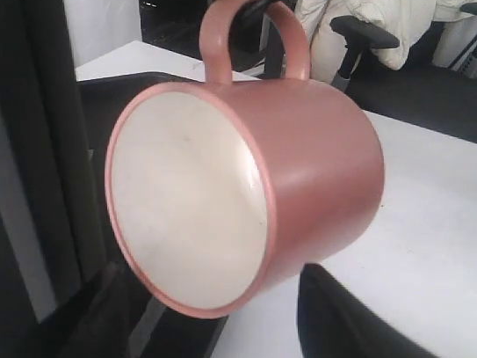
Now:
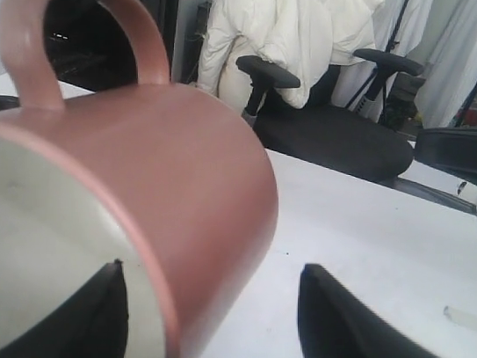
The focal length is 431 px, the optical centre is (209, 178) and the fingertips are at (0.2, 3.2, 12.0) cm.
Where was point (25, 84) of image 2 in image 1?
[212, 66]
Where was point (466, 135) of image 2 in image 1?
out of view
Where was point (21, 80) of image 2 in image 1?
[210, 63]
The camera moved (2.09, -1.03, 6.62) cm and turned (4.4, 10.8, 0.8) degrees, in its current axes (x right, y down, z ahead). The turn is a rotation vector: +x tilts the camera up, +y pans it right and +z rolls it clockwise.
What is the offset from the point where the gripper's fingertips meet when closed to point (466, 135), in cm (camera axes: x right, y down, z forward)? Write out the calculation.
Match in image 1: out of view, so can't triangulate
Estimated depth ≈ 29.1 cm
Right of the camera ≈ 17.2 cm
Down from the camera ≈ -2.9 cm
Offset = (right, down, depth) − fingertips = (17.2, -2.9, 29.1) − (0.2, 3.2, 12.0) = (17.0, -6.1, 17.1) cm
Is that point where the fingertips would close? no
